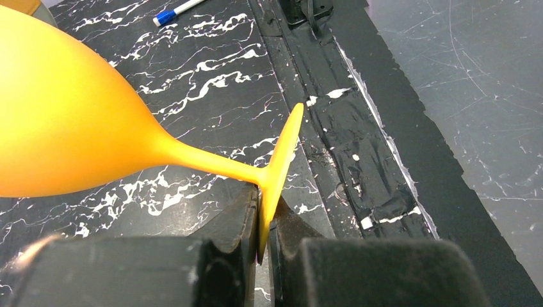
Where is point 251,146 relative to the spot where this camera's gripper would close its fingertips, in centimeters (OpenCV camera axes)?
(-1.6, -3.0, 20.7)

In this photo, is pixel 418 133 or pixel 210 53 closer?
pixel 418 133

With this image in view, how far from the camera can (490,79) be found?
312mm

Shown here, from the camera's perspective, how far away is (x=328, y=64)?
1.225 ft

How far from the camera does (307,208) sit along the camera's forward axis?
0.31 metres

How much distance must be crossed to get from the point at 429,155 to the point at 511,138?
0.269ft

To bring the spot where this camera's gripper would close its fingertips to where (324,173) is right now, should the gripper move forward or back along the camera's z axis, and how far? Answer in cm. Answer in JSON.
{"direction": "forward", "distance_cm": 17.7}

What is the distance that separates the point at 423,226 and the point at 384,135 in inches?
4.18

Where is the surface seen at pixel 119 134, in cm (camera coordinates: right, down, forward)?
(-5.8, -0.9, 10.9)

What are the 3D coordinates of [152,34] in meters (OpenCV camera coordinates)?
(-0.199, -0.212, 0.480)

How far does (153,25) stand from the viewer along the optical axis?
19.21 inches

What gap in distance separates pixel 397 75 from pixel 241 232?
33.3 cm

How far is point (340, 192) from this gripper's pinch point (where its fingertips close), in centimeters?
18.9

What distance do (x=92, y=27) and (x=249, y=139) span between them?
0.43 meters

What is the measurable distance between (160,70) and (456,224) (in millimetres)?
449

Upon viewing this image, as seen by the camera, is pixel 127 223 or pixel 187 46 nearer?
pixel 127 223

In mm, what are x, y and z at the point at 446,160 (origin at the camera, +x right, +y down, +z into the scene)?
(192, 5, 292)

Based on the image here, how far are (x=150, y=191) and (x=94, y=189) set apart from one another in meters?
0.10

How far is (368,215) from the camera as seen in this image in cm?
29.6

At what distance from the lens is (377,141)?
320mm

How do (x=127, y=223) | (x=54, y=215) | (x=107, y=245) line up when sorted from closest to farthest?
(x=107, y=245)
(x=127, y=223)
(x=54, y=215)

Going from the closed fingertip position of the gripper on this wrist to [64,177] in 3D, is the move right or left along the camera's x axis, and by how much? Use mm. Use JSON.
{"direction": "left", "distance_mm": 77}

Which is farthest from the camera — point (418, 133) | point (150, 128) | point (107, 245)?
point (418, 133)

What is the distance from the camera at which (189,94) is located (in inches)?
16.25

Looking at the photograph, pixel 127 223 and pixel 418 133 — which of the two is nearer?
pixel 418 133

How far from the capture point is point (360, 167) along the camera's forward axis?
0.32 m

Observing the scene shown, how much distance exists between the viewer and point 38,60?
0.303 feet
